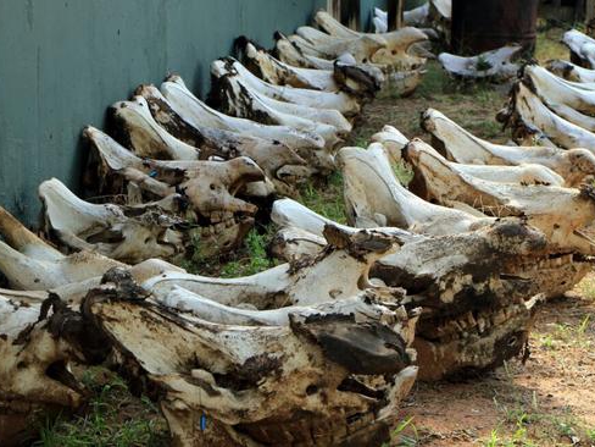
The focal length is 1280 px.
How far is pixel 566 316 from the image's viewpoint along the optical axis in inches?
203

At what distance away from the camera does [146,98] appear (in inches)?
256

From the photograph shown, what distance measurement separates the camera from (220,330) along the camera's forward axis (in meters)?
3.34

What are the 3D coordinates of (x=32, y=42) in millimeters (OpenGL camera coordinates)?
(-1097, 749, -5294)

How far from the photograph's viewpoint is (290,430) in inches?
131

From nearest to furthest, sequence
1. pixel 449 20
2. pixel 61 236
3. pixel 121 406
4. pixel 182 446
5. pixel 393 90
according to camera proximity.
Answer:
pixel 182 446, pixel 121 406, pixel 61 236, pixel 393 90, pixel 449 20

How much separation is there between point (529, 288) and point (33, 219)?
2142mm

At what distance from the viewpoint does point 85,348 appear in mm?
3468

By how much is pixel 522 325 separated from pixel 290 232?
0.88 meters

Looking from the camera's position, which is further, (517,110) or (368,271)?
(517,110)

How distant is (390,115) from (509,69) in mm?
1550

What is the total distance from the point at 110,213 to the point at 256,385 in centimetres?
206

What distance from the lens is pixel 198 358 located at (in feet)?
10.9

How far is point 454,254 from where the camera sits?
414cm

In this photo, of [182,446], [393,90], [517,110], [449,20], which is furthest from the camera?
[449,20]

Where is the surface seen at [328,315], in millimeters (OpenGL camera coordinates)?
(80, -237, -3295)

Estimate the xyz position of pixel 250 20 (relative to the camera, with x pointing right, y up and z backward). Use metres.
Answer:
(-0.34, 1.48, -9.31)

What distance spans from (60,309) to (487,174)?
275 centimetres

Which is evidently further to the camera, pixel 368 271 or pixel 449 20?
pixel 449 20

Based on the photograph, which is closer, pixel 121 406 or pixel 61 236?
pixel 121 406

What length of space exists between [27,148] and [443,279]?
203 cm

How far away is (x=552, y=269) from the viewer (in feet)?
17.1

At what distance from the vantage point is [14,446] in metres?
3.58
